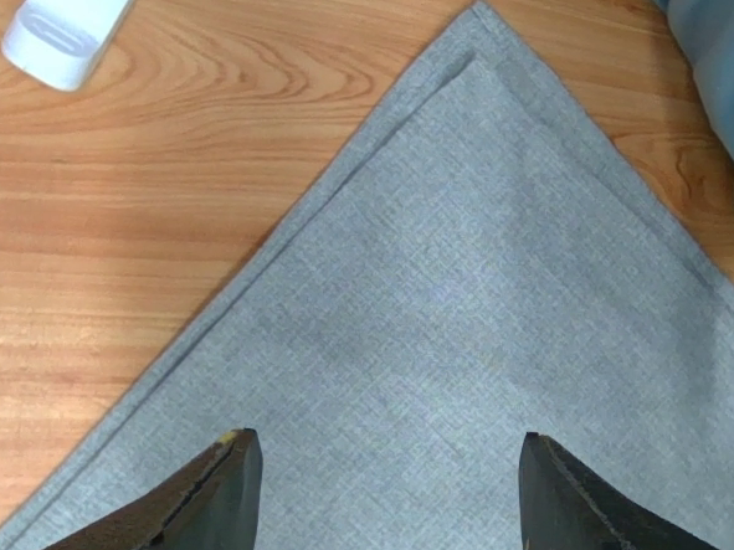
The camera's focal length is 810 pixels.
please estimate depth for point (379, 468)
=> 0.352 meters
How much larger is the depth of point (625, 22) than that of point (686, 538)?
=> 0.315 meters
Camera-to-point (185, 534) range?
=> 0.094 meters
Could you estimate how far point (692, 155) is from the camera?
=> 0.416 meters
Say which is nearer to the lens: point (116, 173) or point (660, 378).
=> point (116, 173)
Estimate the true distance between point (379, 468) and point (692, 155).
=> 0.228 meters
